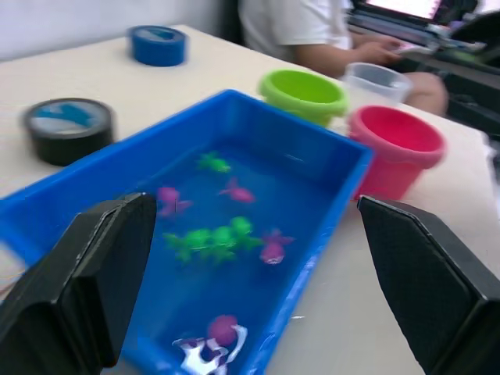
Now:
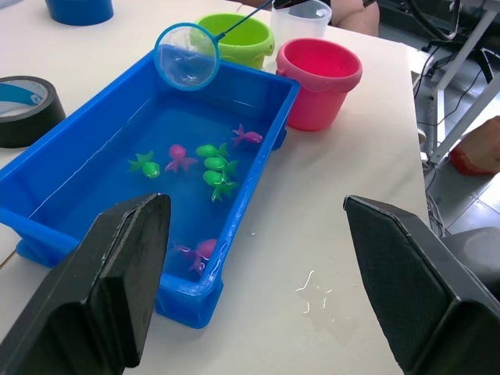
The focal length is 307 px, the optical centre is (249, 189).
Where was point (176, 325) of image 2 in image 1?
out of view
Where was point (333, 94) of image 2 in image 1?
[410, 168]
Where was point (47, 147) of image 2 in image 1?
[86, 171]
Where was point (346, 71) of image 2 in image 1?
[424, 146]
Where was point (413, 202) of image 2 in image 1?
hidden
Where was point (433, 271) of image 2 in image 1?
on the gripper
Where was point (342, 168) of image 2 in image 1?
hidden
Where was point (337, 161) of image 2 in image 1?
hidden
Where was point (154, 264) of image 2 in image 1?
on the gripper
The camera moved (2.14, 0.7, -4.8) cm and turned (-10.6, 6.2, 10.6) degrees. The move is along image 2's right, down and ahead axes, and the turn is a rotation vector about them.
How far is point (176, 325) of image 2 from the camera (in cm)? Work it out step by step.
In image 1: out of view, so can't triangulate
Depth ≈ 23.6 cm
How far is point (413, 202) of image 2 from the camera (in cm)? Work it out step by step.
In image 1: hidden, so can't triangulate
Depth ≈ 37.6 cm
